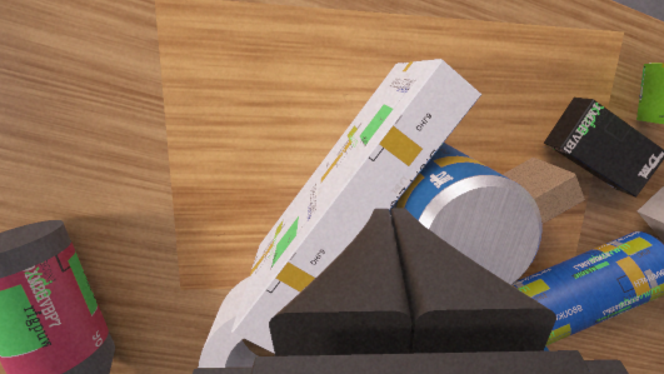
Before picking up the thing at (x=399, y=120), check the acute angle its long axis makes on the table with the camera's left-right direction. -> 54 degrees
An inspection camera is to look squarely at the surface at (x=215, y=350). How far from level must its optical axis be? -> 90 degrees
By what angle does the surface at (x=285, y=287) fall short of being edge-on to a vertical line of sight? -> 90 degrees
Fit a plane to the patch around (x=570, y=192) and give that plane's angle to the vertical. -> 90 degrees
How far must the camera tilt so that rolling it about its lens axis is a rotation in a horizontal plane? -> 19 degrees
